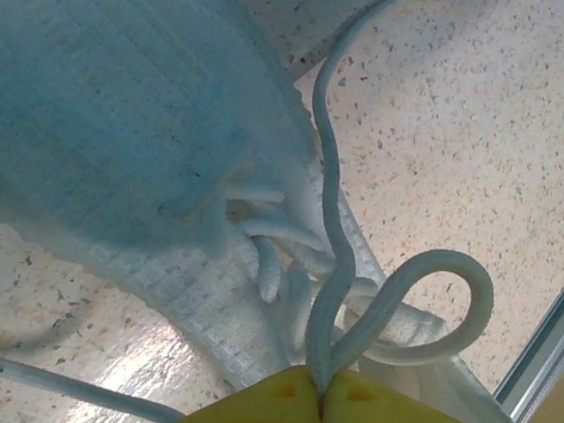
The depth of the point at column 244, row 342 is 0.133 m.
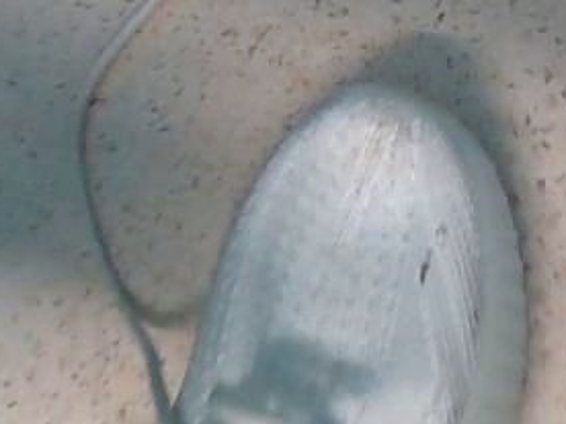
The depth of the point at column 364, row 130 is 0.217 m.
